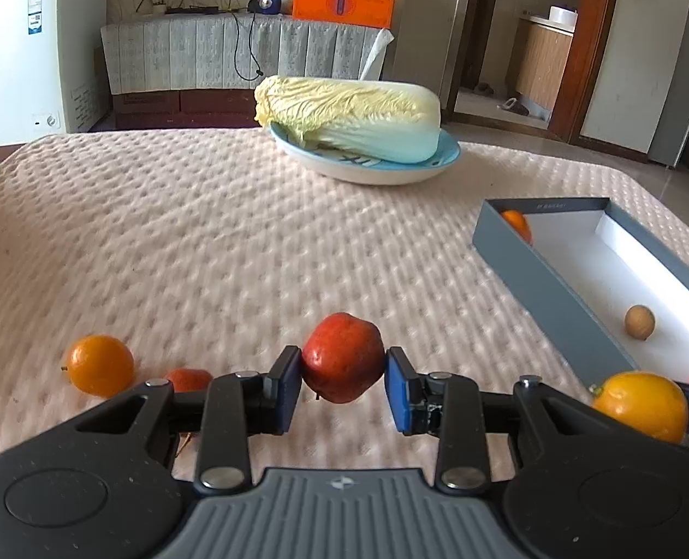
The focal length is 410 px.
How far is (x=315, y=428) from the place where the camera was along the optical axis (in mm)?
182

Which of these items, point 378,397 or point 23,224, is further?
point 23,224

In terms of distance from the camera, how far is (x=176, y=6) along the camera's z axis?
5.002 feet

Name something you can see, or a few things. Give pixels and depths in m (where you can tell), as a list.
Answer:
- glossy red apple-like fruit [344,372]: 0.135 m
- beige dimpled quilted cloth [192,247]: 0.273 m
- blue-rimmed white plate [433,168]
- pale napa cabbage [354,119]: 0.370 m

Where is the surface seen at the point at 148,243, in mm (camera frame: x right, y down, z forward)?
(-140, -25, 268)

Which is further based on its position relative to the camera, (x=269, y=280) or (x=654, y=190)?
(x=654, y=190)

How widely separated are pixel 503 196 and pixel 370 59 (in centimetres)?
133.8

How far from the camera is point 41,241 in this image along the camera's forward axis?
0.250 meters

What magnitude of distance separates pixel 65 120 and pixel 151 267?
153.1cm

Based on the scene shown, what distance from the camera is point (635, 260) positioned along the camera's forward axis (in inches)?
12.50

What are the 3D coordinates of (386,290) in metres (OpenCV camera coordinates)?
(0.027, 0.007, 0.265)

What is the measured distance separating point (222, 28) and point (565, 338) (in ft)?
5.306

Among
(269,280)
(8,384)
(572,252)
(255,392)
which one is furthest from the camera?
(572,252)

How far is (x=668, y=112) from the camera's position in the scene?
2.185m

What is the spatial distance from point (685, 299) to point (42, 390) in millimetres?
469

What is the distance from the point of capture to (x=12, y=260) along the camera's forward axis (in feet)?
0.749

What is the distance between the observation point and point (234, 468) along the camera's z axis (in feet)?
0.202

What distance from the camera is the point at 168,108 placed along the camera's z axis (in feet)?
4.955
